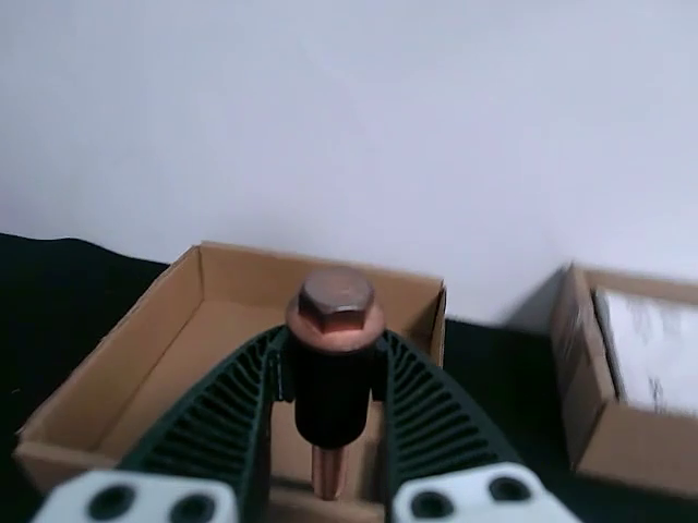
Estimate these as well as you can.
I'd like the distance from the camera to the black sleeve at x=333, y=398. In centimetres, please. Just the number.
11.7
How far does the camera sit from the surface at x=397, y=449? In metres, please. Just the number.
0.084
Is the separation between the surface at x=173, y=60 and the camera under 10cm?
No
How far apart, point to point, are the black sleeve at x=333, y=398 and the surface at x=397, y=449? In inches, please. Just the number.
1.4
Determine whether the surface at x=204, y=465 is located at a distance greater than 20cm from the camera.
No
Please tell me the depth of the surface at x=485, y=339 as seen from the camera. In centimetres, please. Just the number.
34.6
